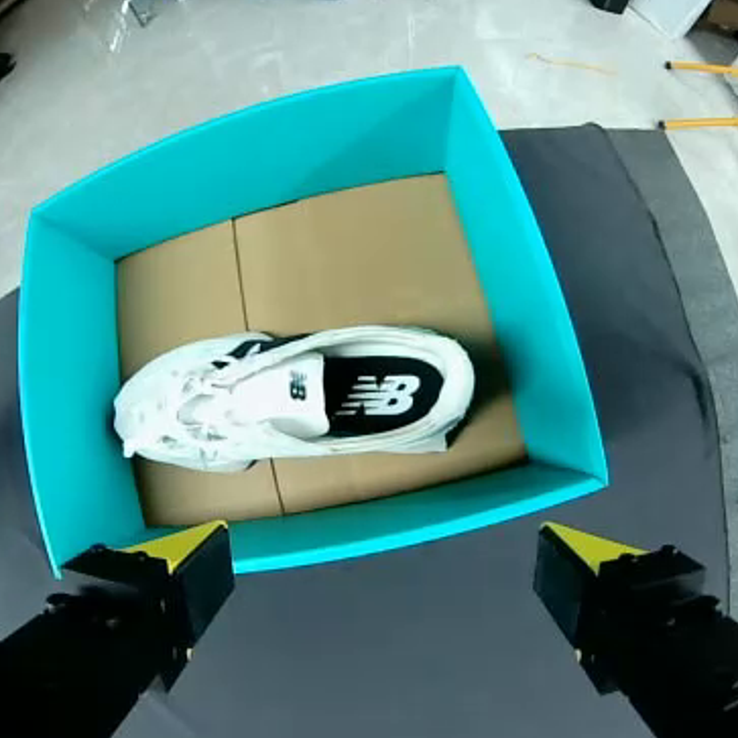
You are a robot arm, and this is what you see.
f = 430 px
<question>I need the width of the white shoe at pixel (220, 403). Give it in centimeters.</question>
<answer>7.5 cm</answer>
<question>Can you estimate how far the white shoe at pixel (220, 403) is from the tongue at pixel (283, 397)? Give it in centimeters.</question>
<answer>~4.8 cm</answer>
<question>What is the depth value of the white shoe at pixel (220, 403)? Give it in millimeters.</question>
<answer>Estimated at 271 mm.</answer>
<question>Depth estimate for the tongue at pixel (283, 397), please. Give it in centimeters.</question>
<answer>Estimated at 26.3 cm.</answer>
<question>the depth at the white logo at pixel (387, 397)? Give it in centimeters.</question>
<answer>30.6 cm, roughly.</answer>
